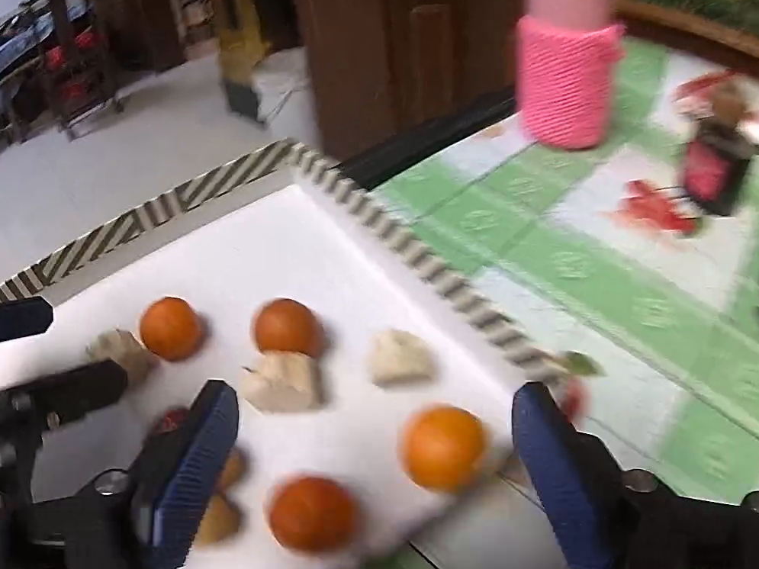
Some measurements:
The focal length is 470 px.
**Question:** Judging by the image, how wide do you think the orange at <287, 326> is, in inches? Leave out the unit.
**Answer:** 1.3

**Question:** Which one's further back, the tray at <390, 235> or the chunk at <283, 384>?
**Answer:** tray

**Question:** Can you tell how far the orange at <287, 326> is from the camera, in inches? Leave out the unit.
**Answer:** 7.8

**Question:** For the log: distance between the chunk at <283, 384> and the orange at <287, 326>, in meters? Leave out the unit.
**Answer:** 0.026

